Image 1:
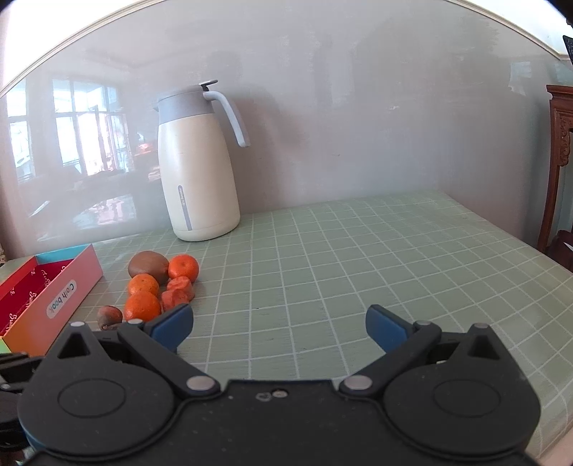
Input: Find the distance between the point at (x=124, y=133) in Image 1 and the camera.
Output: about 47.5 centimeters
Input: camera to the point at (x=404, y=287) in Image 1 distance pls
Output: about 25.6 centimeters
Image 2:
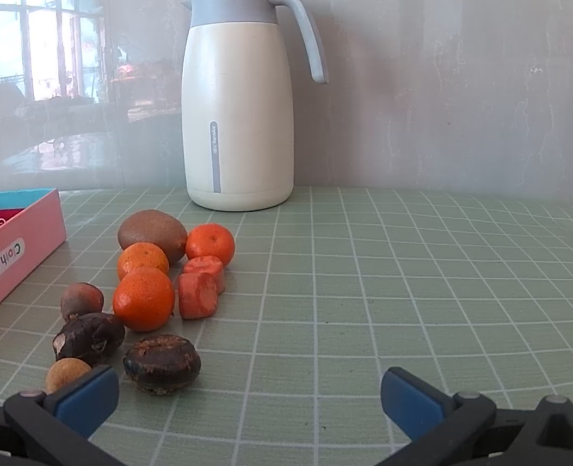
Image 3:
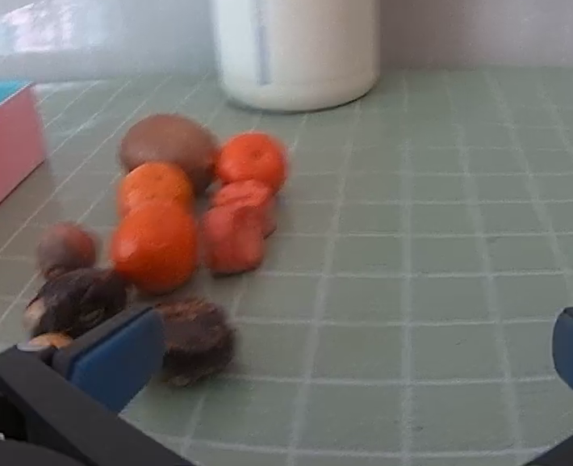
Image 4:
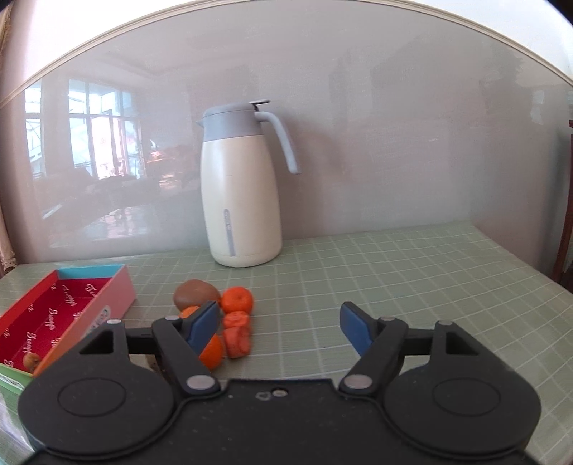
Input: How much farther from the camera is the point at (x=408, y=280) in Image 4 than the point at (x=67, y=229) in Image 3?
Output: 7.9 centimeters
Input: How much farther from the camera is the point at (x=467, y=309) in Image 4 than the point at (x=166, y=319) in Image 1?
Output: 16.1 centimeters
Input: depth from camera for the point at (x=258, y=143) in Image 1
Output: about 50.7 centimeters
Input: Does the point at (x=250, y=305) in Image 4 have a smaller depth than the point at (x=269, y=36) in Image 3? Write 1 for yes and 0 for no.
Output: 1
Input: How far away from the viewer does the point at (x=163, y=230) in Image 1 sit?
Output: about 51.6 centimeters
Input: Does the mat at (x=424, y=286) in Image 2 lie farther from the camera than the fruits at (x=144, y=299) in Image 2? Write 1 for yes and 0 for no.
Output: 1
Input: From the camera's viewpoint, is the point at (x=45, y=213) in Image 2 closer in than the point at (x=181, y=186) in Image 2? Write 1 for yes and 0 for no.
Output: 1
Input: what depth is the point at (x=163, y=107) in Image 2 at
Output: about 53.8 centimeters
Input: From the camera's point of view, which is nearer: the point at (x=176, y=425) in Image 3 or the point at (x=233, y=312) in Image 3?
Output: the point at (x=176, y=425) in Image 3
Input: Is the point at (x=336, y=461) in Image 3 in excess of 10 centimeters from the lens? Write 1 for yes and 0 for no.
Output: 1
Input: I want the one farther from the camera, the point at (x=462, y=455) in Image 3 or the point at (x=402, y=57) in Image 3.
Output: the point at (x=402, y=57) in Image 3
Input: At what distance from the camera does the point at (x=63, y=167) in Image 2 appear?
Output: about 57.8 centimeters
